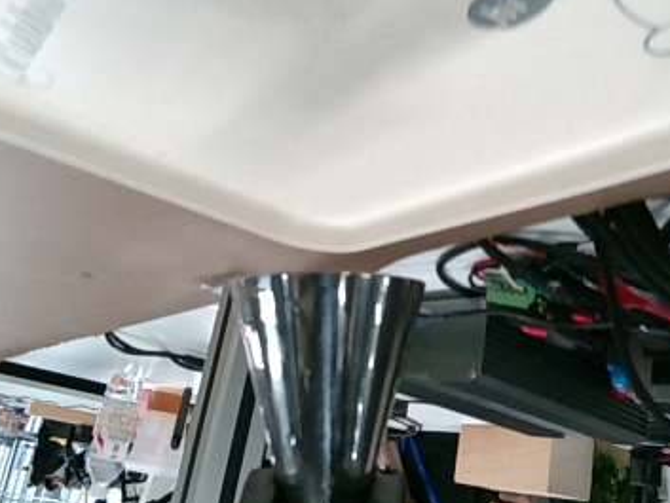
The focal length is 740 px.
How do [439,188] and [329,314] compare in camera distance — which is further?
[439,188]

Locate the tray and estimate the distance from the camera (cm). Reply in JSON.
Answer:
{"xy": [327, 29], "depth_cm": 21.6}

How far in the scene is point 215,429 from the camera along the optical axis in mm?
462

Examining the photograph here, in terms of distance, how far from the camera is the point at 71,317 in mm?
810

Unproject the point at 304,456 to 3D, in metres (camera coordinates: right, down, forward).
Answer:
(-0.006, 0.040, 0.144)

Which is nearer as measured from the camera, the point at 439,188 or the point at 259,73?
the point at 259,73

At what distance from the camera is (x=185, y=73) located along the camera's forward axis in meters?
0.257

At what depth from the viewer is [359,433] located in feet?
0.473

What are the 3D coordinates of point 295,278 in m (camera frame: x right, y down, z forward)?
(-0.007, 0.005, 0.142)

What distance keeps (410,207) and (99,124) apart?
5.37 inches

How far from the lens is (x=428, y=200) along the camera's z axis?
318mm

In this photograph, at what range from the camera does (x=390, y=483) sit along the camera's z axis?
0.151m

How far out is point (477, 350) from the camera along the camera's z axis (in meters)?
0.453

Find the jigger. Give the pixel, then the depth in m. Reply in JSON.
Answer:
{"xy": [323, 371], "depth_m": 0.143}

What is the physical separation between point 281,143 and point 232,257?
18.4cm

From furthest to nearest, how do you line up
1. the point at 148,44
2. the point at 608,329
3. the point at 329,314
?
the point at 608,329 → the point at 148,44 → the point at 329,314

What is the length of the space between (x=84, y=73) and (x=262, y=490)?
0.180 m

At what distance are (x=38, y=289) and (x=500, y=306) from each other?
0.455 metres

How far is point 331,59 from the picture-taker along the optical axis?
231mm
